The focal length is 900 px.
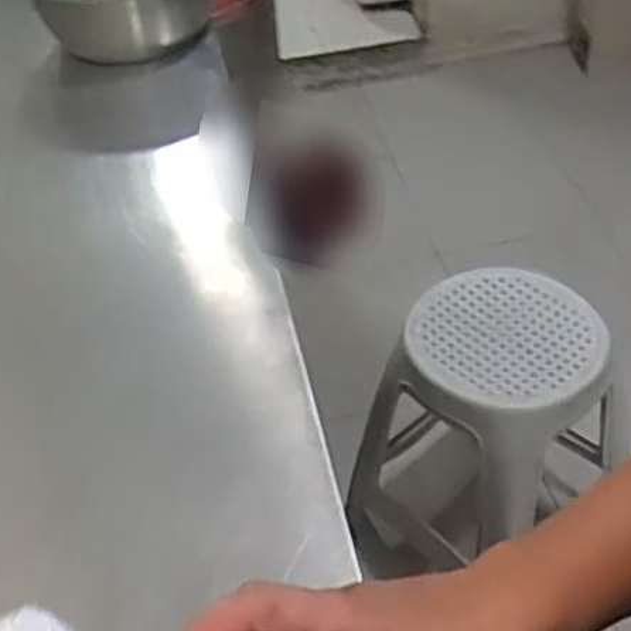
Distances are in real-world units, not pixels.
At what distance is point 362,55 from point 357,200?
643mm

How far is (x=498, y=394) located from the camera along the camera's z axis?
3.753ft

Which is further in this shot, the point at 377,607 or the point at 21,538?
the point at 21,538

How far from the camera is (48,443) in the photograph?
3.302ft

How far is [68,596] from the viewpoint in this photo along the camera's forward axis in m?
1.000

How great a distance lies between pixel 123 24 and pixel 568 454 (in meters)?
0.918

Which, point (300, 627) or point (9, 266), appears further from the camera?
point (9, 266)

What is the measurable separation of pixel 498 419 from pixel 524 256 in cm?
93.6

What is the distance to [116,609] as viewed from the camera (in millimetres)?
1021

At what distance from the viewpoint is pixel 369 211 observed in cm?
194.0

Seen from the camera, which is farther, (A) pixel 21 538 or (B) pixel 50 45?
(B) pixel 50 45

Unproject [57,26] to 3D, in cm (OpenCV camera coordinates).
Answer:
(-32.2, -36.1, 112.0)

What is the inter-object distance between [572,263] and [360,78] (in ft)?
2.707

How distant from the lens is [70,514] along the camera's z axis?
1.013 meters

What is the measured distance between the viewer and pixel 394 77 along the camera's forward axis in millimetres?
2471

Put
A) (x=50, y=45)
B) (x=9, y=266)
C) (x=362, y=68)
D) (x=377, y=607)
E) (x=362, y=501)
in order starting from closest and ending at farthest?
1. (x=377, y=607)
2. (x=9, y=266)
3. (x=50, y=45)
4. (x=362, y=501)
5. (x=362, y=68)

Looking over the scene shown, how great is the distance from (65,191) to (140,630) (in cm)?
50.3

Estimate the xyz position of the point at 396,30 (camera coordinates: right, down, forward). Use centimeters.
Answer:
(22.2, -77.9, 245.6)

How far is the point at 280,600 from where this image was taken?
0.418 metres

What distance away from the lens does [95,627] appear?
3.300 feet

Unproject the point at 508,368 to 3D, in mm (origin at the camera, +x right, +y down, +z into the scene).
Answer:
(253, 70, 1176)

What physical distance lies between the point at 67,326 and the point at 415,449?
26.09 inches

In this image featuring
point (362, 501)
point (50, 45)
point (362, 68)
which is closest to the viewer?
point (50, 45)
